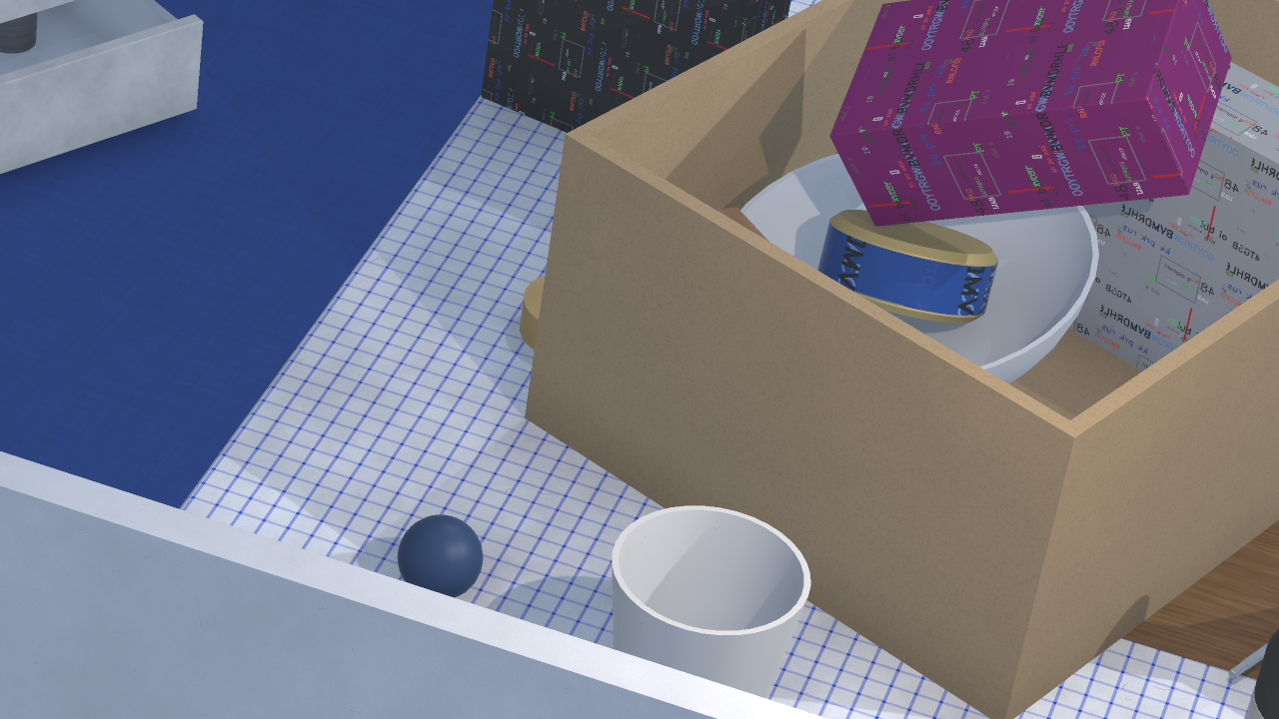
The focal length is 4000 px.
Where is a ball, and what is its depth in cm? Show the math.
Location: (441, 555)
Opposite edges: (402, 540), (480, 566)
Apparent size = sqrt((480 - 402)**2 + (566 - 540)**2) = 82 px
Real size ~ 3.8 cm
Depth = focal length * real size / apparent size = 4000 * 3.8 / 82 = 185.4 cm
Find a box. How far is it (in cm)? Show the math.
Location: (1028, 105)
Opposite edges: (837, 118), (1224, 80)
Apparent size = sqrt((1224 - 837)**2 + (118 - 80)**2) = 389 px
Real size ~ 18.6 cm
Depth = focal length * real size / apparent size = 4000 * 18.6 / 389 = 191.3 cm
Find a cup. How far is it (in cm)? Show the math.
Location: (707, 591)
Opposite edges: (611, 560), (798, 620)
Apparent size = sqrt((798 - 611)**2 + (620 - 560)**2) = 196 px
Real size ~ 8.8 cm
Depth = focal length * real size / apparent size = 4000 * 8.8 / 196 = 179.6 cm
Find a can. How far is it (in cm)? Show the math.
Location: (910, 267)
Opposite edges: (823, 245), (991, 287)
Apparent size = sqrt((991 - 823)**2 + (287 - 245)**2) = 173 px
Real size ~ 8.4 cm
Depth = focal length * real size / apparent size = 4000 * 8.4 / 173 = 194.2 cm
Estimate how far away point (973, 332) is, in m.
1.979
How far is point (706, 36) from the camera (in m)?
2.117
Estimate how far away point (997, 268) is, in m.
1.999
